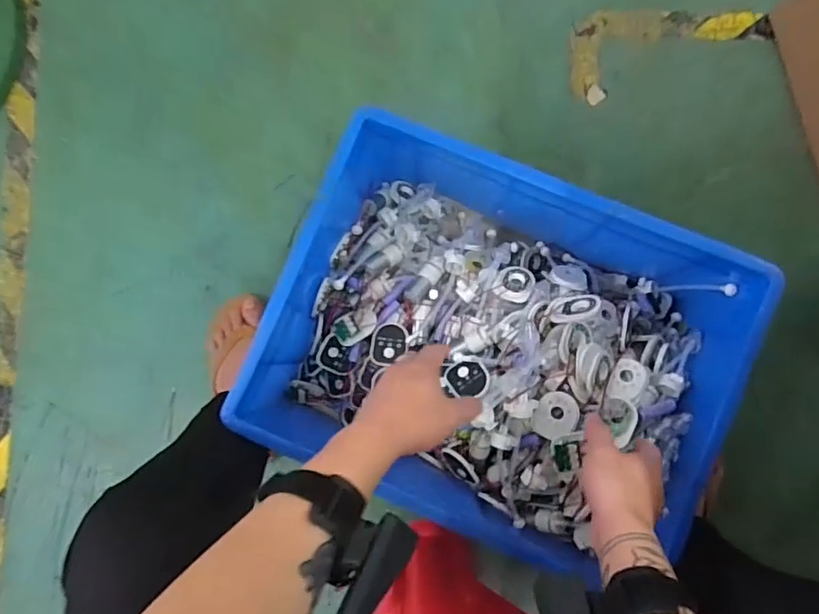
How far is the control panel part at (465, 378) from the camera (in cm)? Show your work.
Opposite edges: (441, 378), (490, 378)
Physical size ≈ 6.0 cm
Size in the image = 490 - 441 = 49 px
Focal length ≈ 540 px
Depth = focal length * physical size / size in the image = 540 * 6.0 / 49 = 66.1 cm
